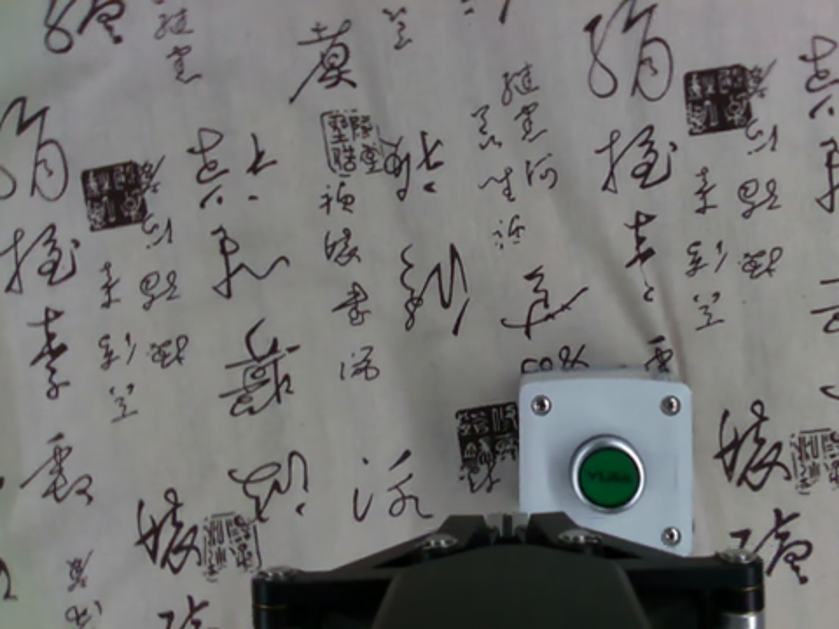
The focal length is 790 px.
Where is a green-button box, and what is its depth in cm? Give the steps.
Position in the image: (609, 481)
Endpoints: (577, 477), (640, 477)
Size in the image = 640 − 577 = 63 px
Actual size ≈ 2.4 cm
Distance = focal length × actual size / size in the image = 790 × 2.4 / 63 = 30.1 cm
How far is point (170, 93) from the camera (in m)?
0.388
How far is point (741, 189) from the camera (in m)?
0.382
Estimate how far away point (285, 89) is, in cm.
38.6
